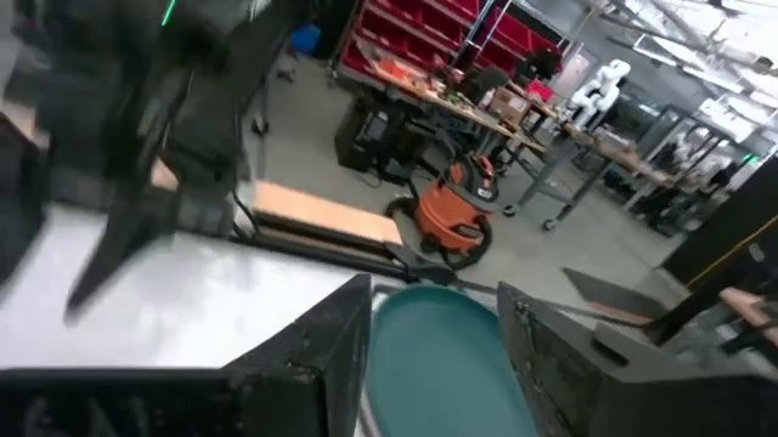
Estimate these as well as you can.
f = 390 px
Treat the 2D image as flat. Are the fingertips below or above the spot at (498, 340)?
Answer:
Above.
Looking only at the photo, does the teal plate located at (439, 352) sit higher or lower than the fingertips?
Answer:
Lower.
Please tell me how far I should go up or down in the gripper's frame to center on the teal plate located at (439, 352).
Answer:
7.1 inches down.
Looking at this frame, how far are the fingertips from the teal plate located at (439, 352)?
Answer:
~10.4 inches.
